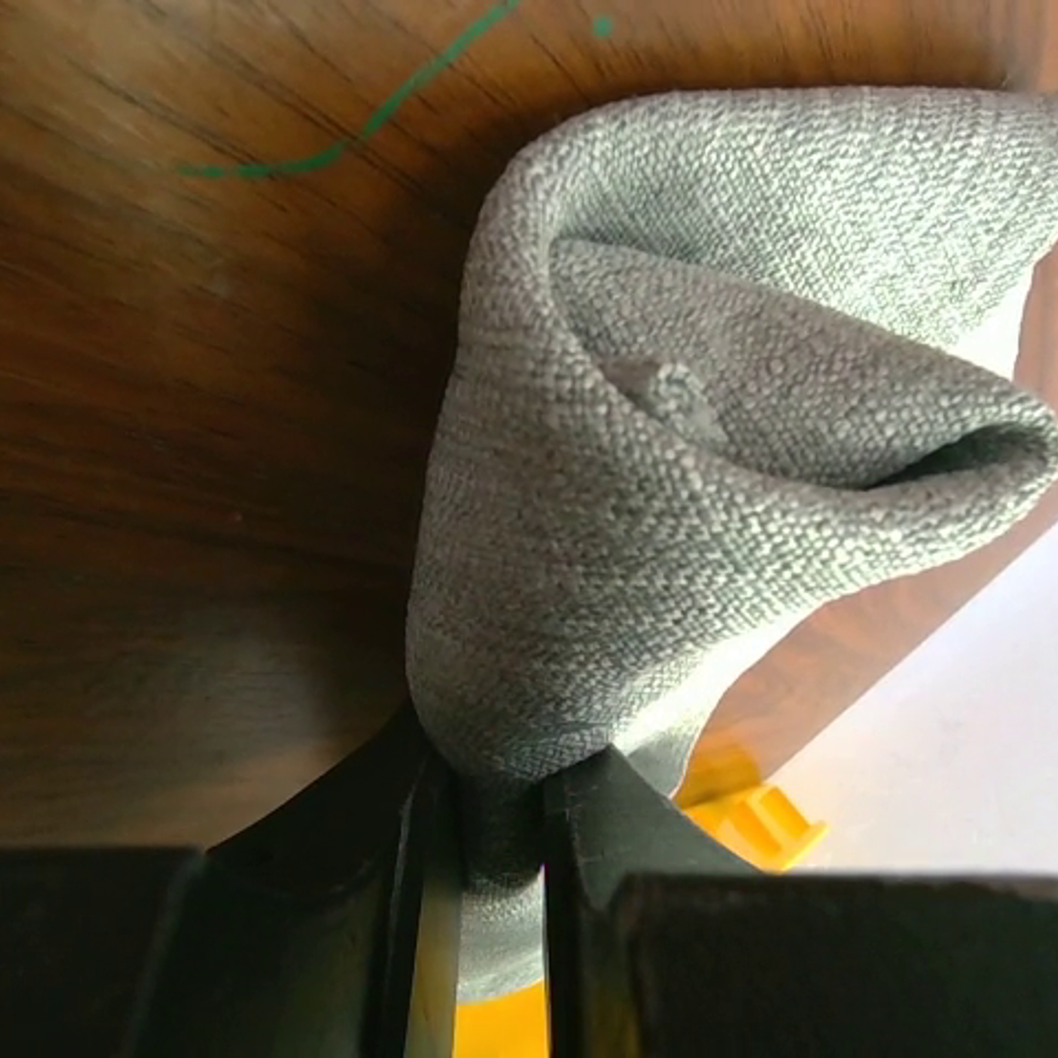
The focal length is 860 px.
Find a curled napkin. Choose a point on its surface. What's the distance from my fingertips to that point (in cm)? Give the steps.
Where the fingertips would meet: pixel (506, 678), depth: about 14.8 cm
Curled napkin: pixel (713, 428), depth: about 8.5 cm
Forward = object depth - fingertip depth = 8.5 - 14.8 = -6.3 cm
Right of the fingertips: about 2.4 cm
Down from the fingertips: about -3.5 cm
Total distance = sqrt(forward^2 + right^2 + down^2) = sqrt((-6.3)^2 + 2.4^2 + (-3.5)^2) = 7.6 cm
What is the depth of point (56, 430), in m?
0.071
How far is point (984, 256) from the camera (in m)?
0.119
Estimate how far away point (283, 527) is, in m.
0.098
